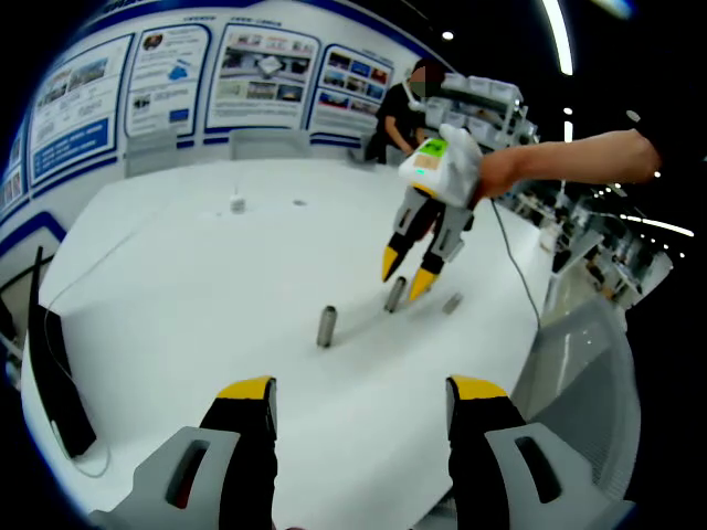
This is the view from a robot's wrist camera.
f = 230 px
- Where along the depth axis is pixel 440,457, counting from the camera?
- Somewhere near 16.5 cm.
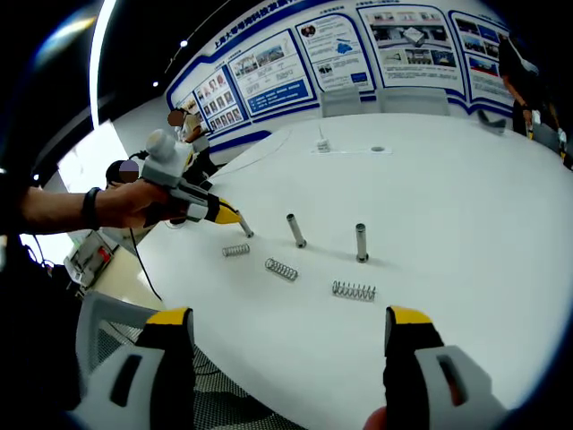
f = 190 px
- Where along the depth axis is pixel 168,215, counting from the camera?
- Somewhere near 25.1 cm.
